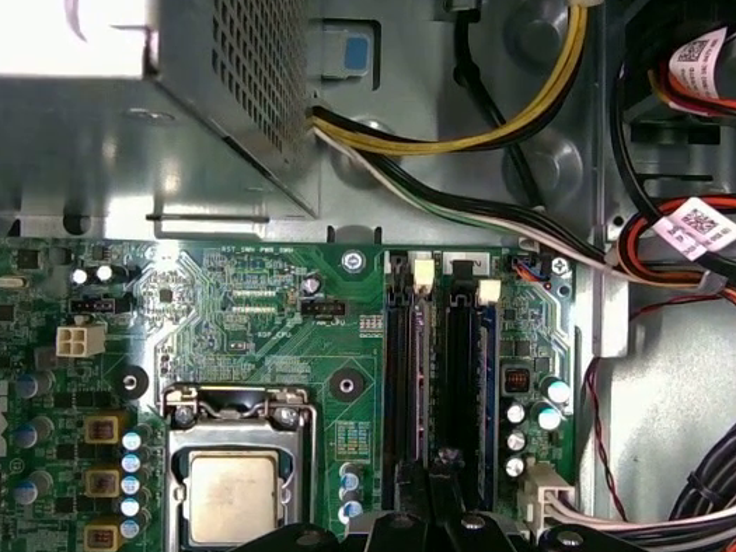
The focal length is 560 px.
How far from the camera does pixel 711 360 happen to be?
0.211m

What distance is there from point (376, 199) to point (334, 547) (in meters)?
0.132

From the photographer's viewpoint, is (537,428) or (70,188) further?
(537,428)

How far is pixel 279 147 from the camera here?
12.3 cm

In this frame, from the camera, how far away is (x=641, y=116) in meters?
0.193

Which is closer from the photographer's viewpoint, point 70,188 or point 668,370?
point 70,188

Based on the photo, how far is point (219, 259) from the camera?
197mm

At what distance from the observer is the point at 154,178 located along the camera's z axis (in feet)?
0.390

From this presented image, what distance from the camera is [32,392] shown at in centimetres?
19.2

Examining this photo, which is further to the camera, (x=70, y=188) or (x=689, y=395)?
(x=689, y=395)

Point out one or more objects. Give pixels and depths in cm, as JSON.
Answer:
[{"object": "processor socket", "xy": [232, 489], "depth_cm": 19.1}]

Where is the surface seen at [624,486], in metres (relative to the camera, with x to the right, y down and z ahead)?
(0.099, 0.081, 0.209)

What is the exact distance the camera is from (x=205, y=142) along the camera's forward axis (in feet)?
0.269

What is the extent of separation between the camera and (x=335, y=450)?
196 millimetres

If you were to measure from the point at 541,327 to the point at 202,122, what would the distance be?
153 millimetres

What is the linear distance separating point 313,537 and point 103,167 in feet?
0.257

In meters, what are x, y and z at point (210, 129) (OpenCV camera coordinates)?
(-0.021, -0.020, 0.076)

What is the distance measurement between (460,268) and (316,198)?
0.055 meters
